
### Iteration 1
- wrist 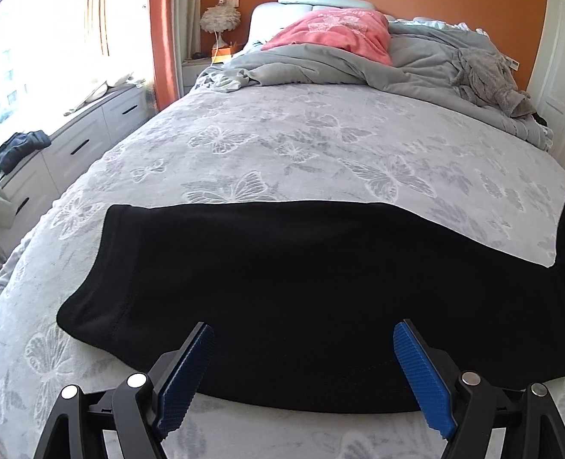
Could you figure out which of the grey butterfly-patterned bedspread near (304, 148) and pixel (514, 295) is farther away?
the grey butterfly-patterned bedspread near (304, 148)

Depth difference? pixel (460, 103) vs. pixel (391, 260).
around 63.7 cm

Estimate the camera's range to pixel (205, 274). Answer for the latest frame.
around 23.8 cm

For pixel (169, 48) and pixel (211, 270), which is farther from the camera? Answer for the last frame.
pixel (169, 48)


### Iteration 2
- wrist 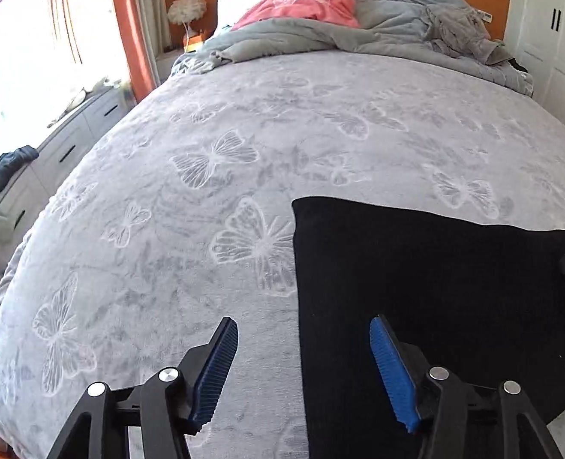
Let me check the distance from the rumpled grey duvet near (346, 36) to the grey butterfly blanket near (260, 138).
around 84.1 cm

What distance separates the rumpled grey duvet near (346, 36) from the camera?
around 84.4 cm

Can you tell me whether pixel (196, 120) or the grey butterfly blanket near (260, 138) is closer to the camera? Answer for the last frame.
the grey butterfly blanket near (260, 138)

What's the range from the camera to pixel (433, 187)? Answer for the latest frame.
around 29.6 cm

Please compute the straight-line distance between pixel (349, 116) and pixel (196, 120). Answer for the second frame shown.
around 28.4 cm

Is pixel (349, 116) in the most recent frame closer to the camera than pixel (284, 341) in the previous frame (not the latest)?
no

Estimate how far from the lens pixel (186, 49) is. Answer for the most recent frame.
around 140.4 cm

